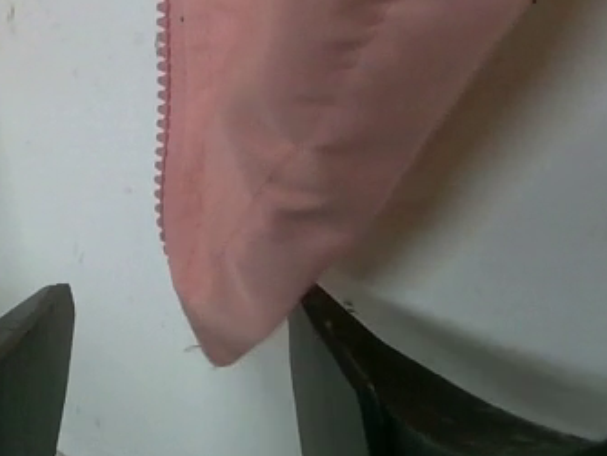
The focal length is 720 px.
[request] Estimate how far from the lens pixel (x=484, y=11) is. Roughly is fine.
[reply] 10 cm
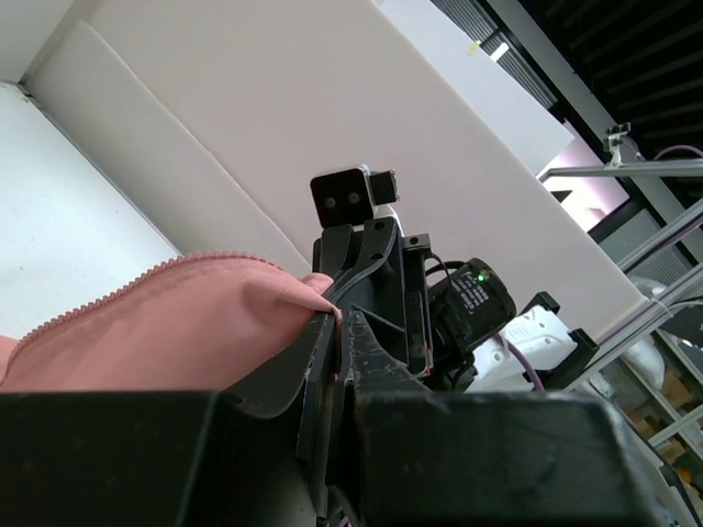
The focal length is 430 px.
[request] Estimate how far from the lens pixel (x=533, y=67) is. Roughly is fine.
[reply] 415 cm
